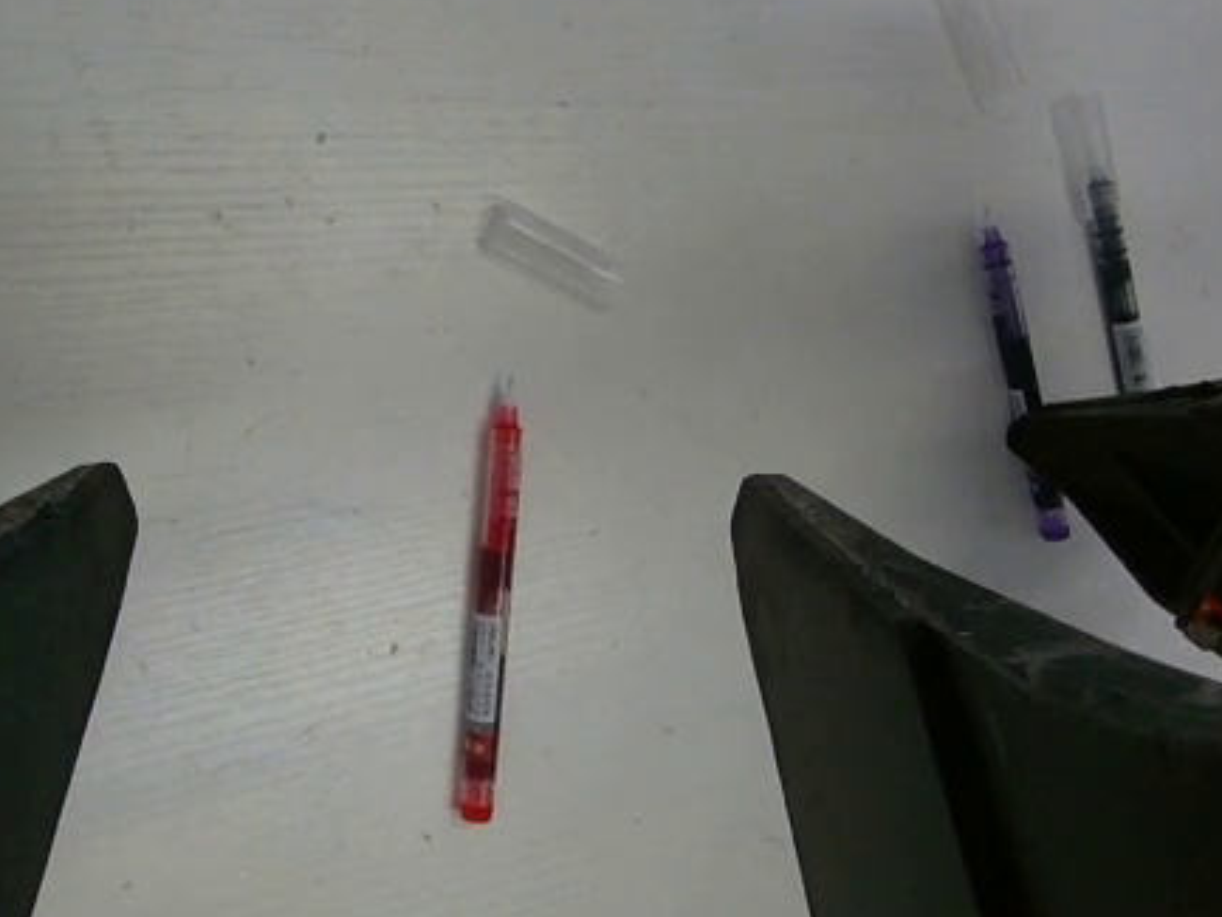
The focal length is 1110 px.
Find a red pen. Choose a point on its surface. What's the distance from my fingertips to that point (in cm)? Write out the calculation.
Where the fingertips would meet: at (427, 496), depth ≈ 14.9 cm
Red pen: at (492, 613), depth ≈ 30.5 cm
Forward = object depth − fingertip depth = 30.5 − 14.9 = 15.6 cm
Right of the fingertips ≈ 1.2 cm
Down from the fingertips ≈ 5.0 cm
Straight-line distance = √(forward² + right² + down²) = √(15.6² + 1.2² + 5.0²) = 16.4 cm
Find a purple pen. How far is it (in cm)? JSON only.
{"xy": [1000, 269], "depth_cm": 38.0}
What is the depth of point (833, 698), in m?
0.111
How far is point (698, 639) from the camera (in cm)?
34.1
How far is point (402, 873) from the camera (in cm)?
30.5
